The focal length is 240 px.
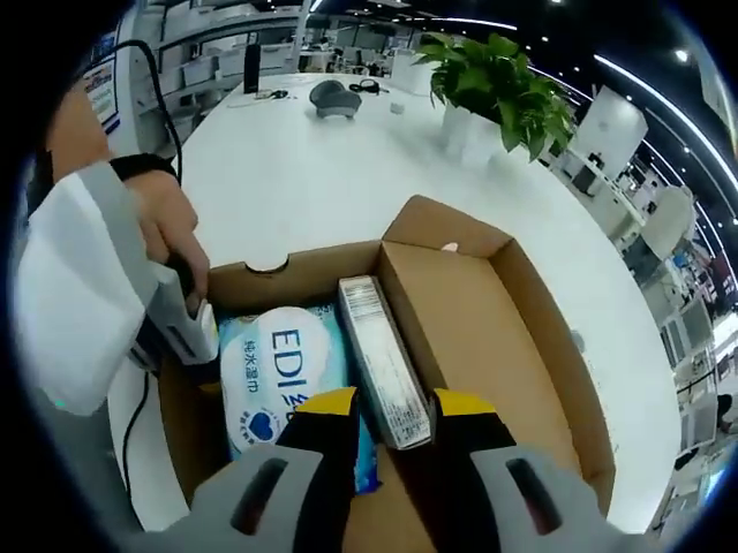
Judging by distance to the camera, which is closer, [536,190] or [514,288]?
[514,288]

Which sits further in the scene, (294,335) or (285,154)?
(285,154)

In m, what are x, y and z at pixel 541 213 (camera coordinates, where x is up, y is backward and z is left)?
(0.154, -0.458, -0.348)

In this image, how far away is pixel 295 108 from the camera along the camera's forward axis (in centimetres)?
51.3

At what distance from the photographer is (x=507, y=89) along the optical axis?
307 millimetres

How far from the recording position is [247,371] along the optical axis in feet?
0.386

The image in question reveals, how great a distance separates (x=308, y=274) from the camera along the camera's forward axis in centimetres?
15.0

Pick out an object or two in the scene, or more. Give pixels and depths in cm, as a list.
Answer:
- narrow white carton [383, 360]: 13.8 cm
- potted plant [502, 86]: 30.7 cm

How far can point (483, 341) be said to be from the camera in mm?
154

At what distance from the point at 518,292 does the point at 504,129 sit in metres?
0.331

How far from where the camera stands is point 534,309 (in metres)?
0.209

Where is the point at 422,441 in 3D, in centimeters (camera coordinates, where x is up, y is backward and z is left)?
(-9.1, -11.6, -2.0)

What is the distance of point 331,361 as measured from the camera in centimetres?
13.8

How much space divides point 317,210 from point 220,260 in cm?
13.5

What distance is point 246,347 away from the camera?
0.126 meters

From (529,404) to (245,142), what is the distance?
0.583 m

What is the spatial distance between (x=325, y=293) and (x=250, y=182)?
0.255 m

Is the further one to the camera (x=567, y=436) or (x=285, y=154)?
(x=285, y=154)
